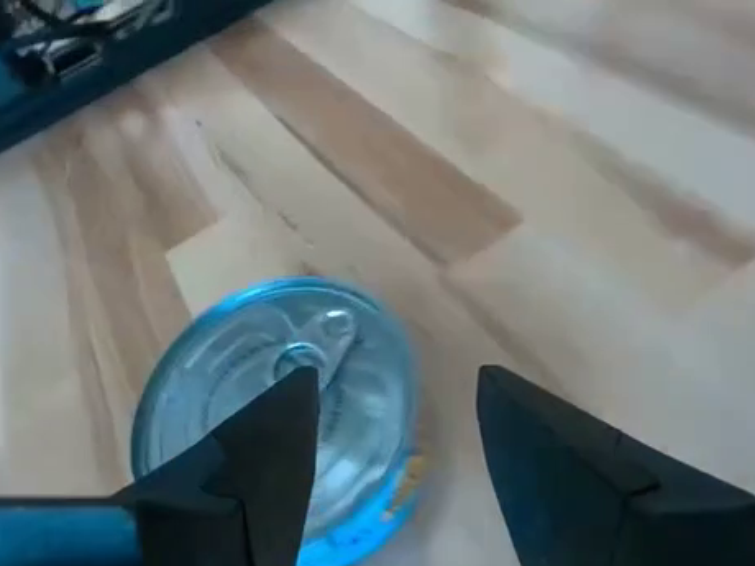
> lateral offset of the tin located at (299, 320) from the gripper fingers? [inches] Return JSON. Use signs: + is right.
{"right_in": -1.2}
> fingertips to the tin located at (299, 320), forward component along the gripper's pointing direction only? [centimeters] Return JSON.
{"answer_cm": 6.9}
